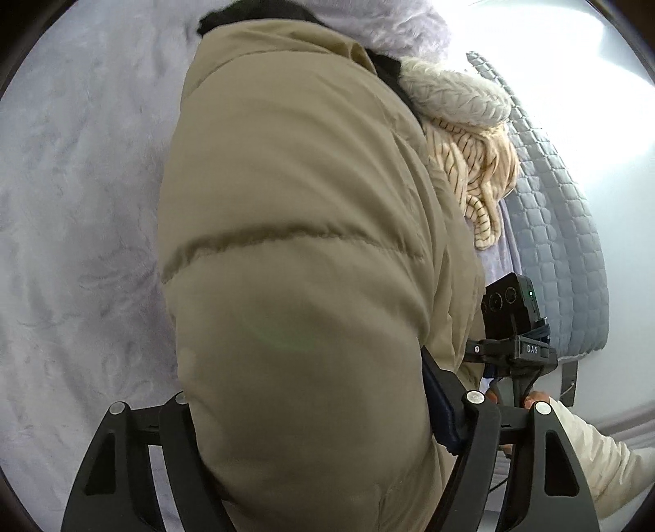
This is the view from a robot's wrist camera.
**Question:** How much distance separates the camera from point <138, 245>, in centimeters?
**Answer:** ~15.6 centimeters

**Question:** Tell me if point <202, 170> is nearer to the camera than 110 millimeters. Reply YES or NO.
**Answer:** YES

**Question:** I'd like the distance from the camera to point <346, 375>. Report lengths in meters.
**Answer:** ~0.064 meters

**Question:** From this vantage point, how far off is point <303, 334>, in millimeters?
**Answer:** ~63 millimeters

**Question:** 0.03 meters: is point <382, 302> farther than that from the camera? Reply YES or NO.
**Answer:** YES

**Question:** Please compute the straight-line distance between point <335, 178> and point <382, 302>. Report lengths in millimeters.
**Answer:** ~39 millimeters

